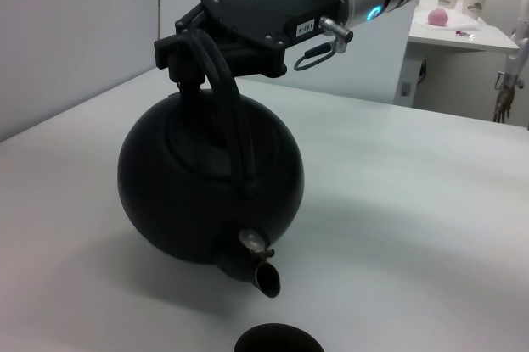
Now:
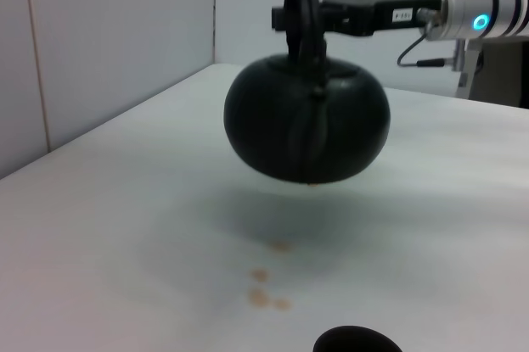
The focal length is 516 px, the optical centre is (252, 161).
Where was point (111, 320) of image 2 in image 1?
[32, 324]
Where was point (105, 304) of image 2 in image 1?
[27, 307]
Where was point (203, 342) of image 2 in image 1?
[127, 344]
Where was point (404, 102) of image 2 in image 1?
[344, 108]
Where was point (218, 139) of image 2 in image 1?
hidden
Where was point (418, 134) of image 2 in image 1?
[355, 139]
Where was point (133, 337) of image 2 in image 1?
[54, 341]
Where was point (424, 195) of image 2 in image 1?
[357, 197]
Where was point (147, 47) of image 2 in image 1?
[86, 47]
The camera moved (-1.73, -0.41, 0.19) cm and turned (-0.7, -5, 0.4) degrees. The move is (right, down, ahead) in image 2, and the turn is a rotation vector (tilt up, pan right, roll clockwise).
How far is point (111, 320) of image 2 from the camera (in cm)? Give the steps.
Same point in image 1: (32, 324)
Lens distortion: small
Corrected for the turn = (32, 324) rotated by (0.7, 5, -0.4) degrees = (85, 313)
Shift in x = 85 - 111 = -26 px
Pixels from centre = 85 - 252 = -167 px
Depth = (focal length * move right - pixels from centre * move ahead) / shift = (516 * (-1.73) - (-167) * 0.19) / (-26) = (-892.68 - (-31.73)) / (-26) = -860.95 / (-26) = 33.1 cm
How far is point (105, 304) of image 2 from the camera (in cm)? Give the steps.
Same point in image 1: (27, 307)
Lens distortion: small
Corrected for the turn = (27, 307) rotated by (0.7, 5, -0.4) degrees = (80, 297)
Shift in x = 80 - 105 = -25 px
Pixels from centre = 80 - 252 = -172 px
Depth = (focal length * move right - pixels from centre * move ahead) / shift = (516 * (-1.73) - (-172) * 0.19) / (-25) = (-892.68 - (-32.68)) / (-25) = -860 / (-25) = 34.4 cm
